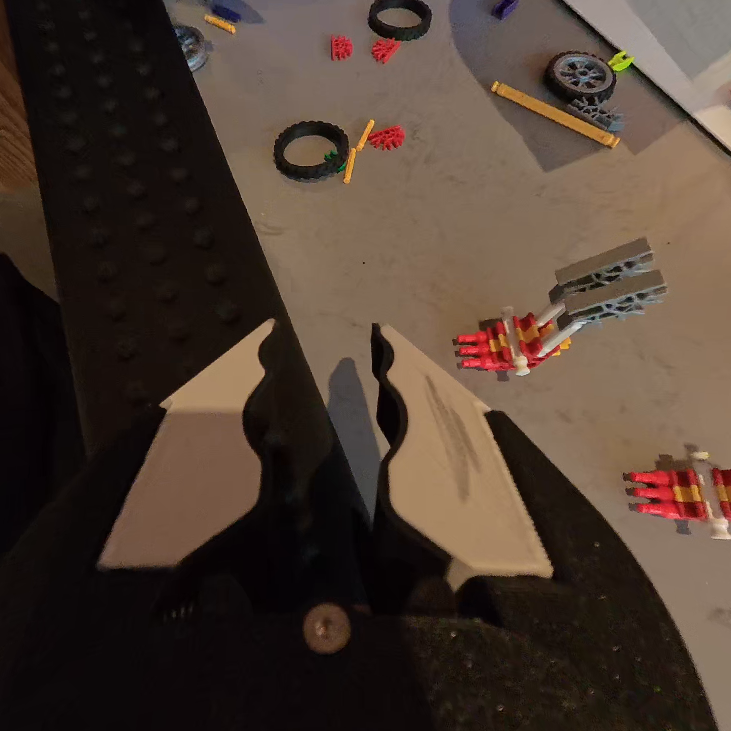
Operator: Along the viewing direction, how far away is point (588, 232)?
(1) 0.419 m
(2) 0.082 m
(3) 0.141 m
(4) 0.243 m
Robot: (4) 0.243 m
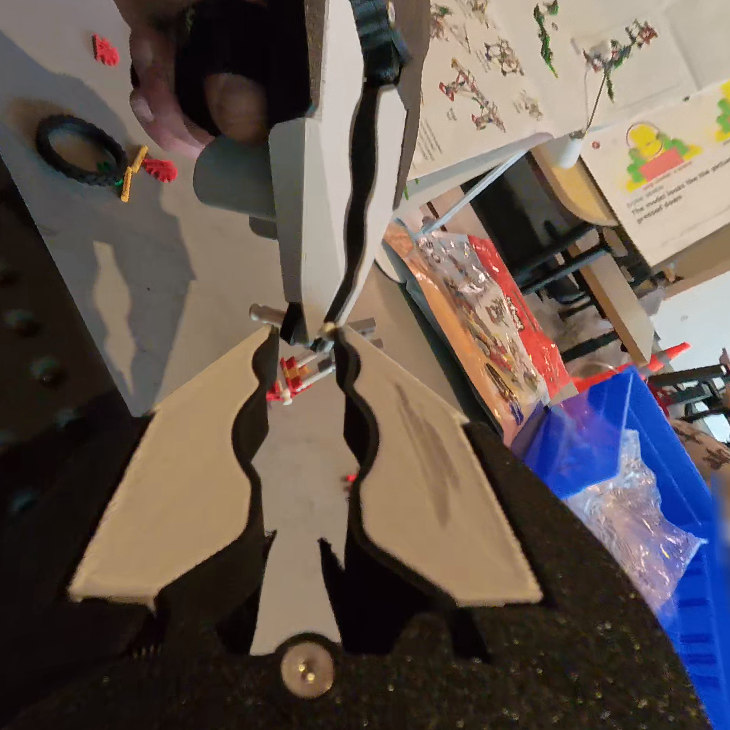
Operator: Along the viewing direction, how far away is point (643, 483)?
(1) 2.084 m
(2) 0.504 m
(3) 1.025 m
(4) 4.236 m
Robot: (2) 0.504 m
